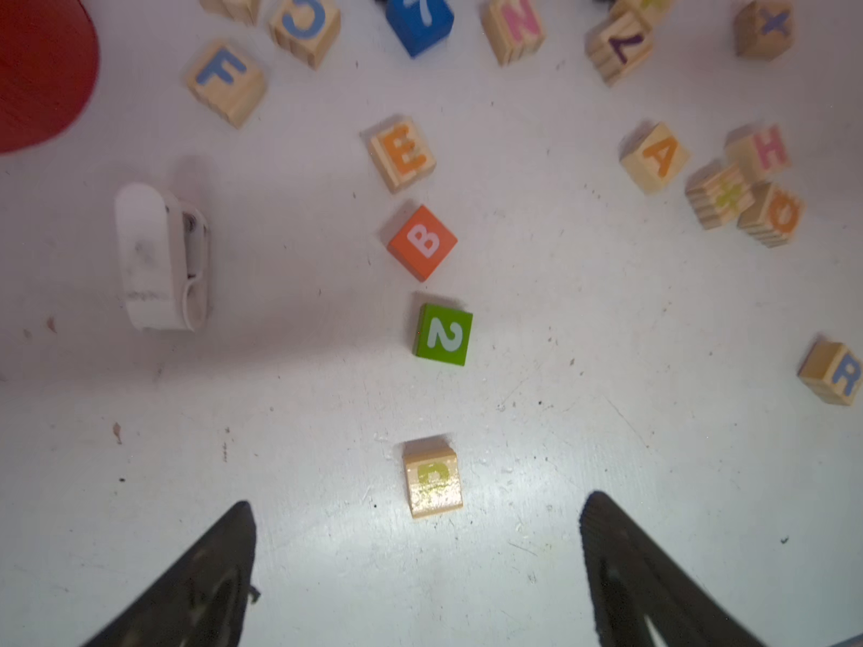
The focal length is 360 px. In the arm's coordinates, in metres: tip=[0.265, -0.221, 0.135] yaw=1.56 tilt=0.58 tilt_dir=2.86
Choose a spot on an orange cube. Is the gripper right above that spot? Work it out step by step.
Orange cube: pixel (422, 243)
Where the gripper would land: (368, 429)
Gap right in the image ≈ 0.029 m
Gap up in the image ≈ 0.100 m
Image right, in the arm's axes = (cos(yaw), sin(yaw)) = (cos(1.56), sin(1.56)) = (0.011, 1.000)
Image up, in the arm's axes = (-sin(yaw), cos(yaw)) = (-1.000, 0.011)
Move = gap right × image right + gap up × image up = 0.029 × (0.011, 1.000) + 0.100 × (-1.000, 0.011) = (-0.100, 0.030) m
Target = tip + move = (0.265, -0.221) + (-0.100, 0.030) = (0.165, -0.191) m
Distance to move = √((-0.100)² + 0.030²) = 0.104 m
Lined up (within 0.02 m)? 0.104 ≥ 0.02, so no
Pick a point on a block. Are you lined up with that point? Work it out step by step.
Block: pixel (831, 373)
Where the gripper would land: (368, 429)
Gap right in the image ≈ 0.309 m
Gap up in the image ≈ 0.027 m
Image right, in the arm's axes = (cos(yaw), sin(yaw)) = (cos(1.56), sin(1.56)) = (0.011, 1.000)
Image up, in the arm's axes = (-sin(yaw), cos(yaw)) = (-1.000, 0.011)
Move = gap right × image right + gap up × image up = 0.309 × (0.011, 1.000) + 0.027 × (-1.000, 0.011) = (-0.024, 0.309) m
Target = tip + move = (0.265, -0.221) + (-0.024, 0.309) = (0.241, 0.088) m
Distance to move = √((-0.024)² + 0.309²) = 0.310 m
Lined up (within 0.02 m)? 0.310 ≥ 0.02, so no
